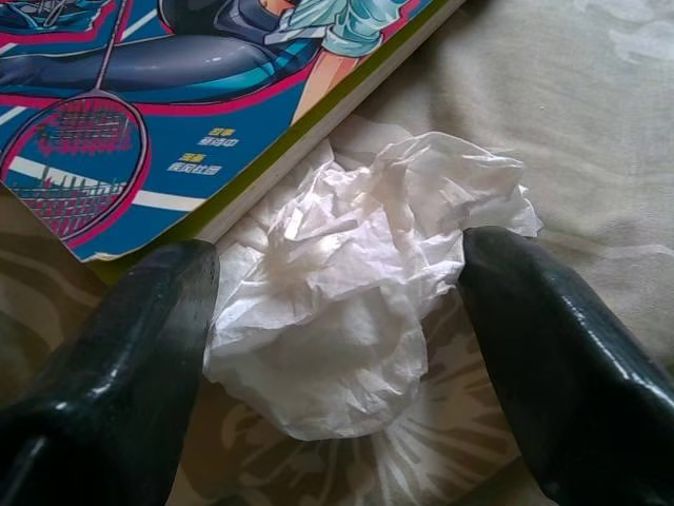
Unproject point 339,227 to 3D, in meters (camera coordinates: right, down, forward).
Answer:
(0.001, -0.004, 0.094)

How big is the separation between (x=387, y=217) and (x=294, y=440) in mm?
53

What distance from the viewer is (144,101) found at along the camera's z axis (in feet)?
0.351

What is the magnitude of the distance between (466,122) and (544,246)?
4.2 cm

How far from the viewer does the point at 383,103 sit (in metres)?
0.120

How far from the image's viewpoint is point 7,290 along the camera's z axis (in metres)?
0.105

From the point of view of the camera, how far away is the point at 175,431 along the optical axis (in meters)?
0.071

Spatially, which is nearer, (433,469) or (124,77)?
(433,469)

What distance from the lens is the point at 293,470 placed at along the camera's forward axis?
3.51 inches

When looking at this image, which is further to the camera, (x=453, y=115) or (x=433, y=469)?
(x=453, y=115)

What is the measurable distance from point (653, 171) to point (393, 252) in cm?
7.2

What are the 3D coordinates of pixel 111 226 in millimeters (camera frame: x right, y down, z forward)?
(-47, -4, 89)

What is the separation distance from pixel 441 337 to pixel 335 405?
2.8 cm

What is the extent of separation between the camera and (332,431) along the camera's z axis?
0.277 ft

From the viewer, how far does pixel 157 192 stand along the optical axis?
0.093 meters

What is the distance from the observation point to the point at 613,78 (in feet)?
0.392

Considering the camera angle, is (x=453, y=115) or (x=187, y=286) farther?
(x=453, y=115)
